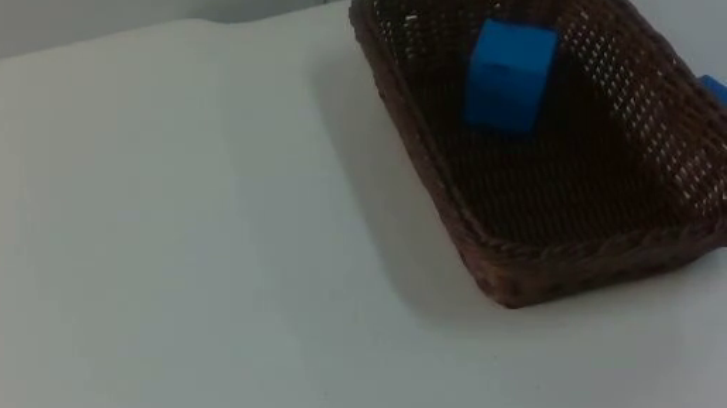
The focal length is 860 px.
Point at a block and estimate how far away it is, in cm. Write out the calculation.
Pixel: (511, 76)
Endpoints: (494, 129), (520, 24)
Size in pixels = √((520 − 494)² + (129 − 24)²) = 108 px
Physical size ≈ 7.0 cm
Distance = focal length × physical size ÷ size in pixels = 860 × 7.0 ÷ 108 = 55.7 cm
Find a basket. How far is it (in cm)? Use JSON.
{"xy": [558, 263], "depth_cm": 45.6}
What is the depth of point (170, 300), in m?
0.54
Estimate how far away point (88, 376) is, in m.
0.50
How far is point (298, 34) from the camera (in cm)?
72.4
